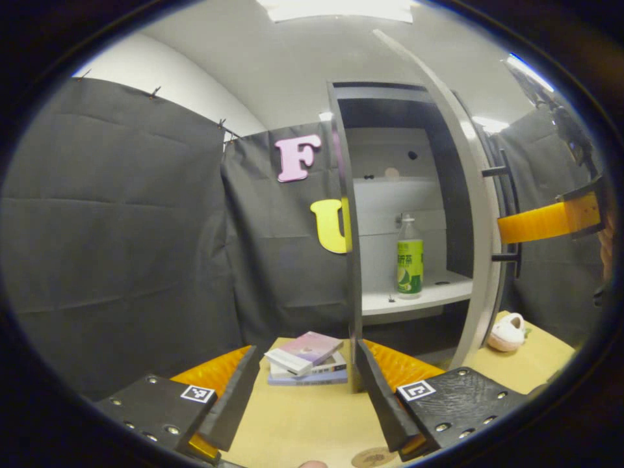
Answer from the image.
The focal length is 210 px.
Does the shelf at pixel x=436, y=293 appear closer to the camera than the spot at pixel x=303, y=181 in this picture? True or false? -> True
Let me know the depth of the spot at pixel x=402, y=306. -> 419 millimetres
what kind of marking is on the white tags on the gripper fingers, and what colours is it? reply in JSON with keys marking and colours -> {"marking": "square fiducial-style tag", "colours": ["black", "white"]}
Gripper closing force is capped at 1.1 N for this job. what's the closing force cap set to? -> The closing force cap is 1.1 N.
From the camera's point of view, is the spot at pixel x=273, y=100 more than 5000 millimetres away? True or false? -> False
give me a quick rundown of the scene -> A two-jaw gripper is reaching over a light wooden table towards an open grey cabinet with a bottle on its shelf. A few books are stacked on the table, and a white shoe-like item sits off to the right. Dark cloth hangs around the area, with a pink and a yellow letter in front of it.
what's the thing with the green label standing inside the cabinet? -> It's a plastic drink bottle with a green label.
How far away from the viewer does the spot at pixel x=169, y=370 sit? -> 557 millimetres
